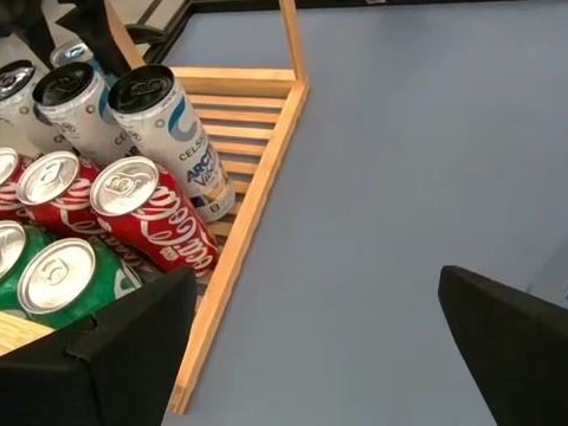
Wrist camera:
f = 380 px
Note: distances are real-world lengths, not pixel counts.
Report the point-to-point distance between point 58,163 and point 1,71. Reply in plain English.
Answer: I get 123 millimeters.
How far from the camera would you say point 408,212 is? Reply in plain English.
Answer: 367 millimeters.
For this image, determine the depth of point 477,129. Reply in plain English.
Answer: Roughly 405 millimeters.
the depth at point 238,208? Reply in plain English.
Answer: It's roughly 399 millimeters from the lens.
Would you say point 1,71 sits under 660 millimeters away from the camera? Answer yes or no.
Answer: yes
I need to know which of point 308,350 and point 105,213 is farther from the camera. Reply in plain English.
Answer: Point 308,350 is more distant.
